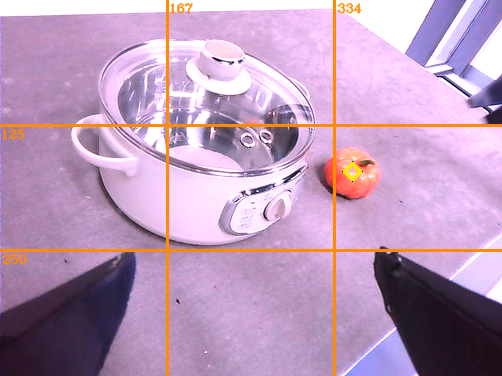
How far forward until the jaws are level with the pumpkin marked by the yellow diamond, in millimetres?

380 mm

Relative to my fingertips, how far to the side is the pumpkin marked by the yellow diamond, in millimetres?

right 140 mm

